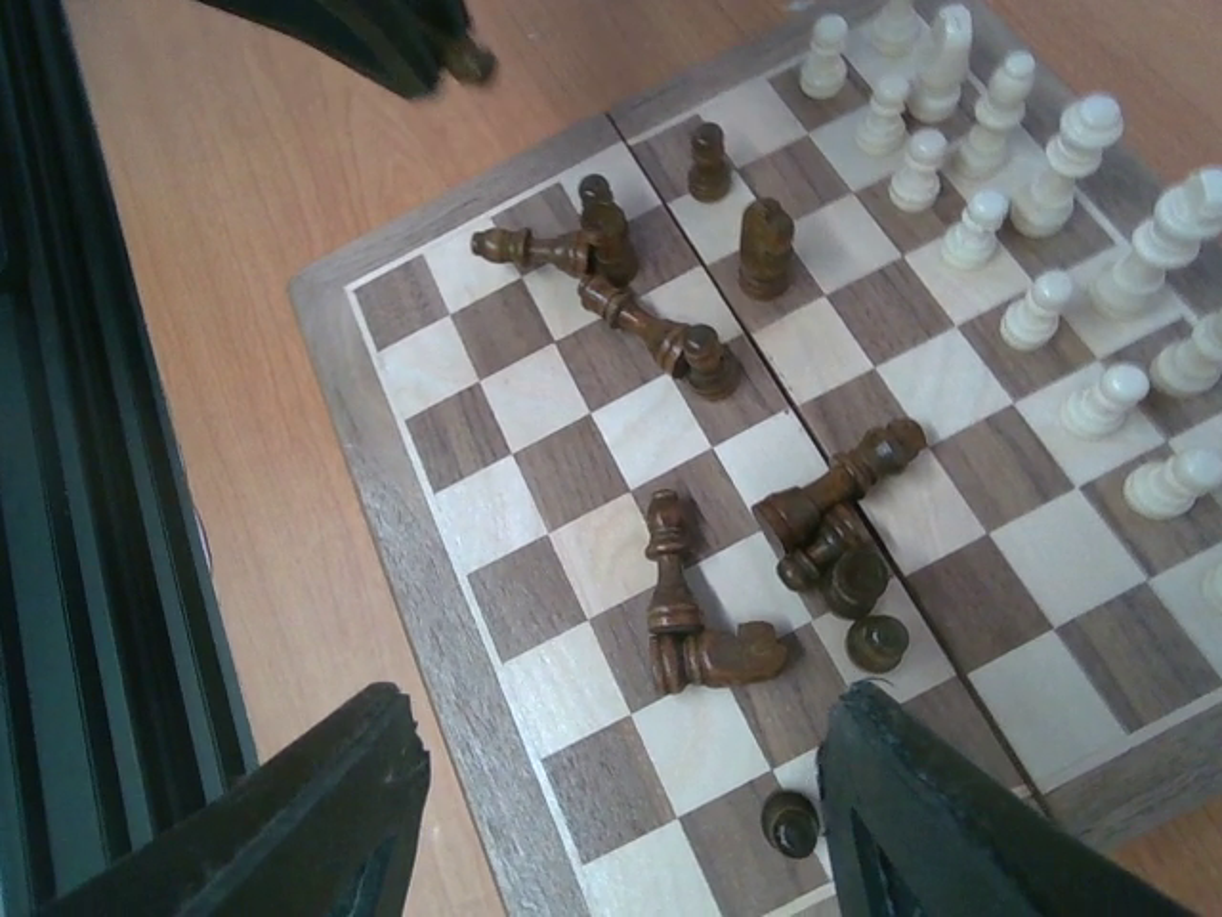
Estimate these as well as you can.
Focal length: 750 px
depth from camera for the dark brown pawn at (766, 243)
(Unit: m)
0.227 metres
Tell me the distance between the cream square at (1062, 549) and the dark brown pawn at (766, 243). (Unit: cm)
12.4 centimetres
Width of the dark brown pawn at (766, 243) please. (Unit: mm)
16 millimetres
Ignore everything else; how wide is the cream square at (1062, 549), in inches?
1.1 inches
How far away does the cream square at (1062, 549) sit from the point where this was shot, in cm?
21.3 centimetres
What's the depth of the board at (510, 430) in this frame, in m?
0.255 metres
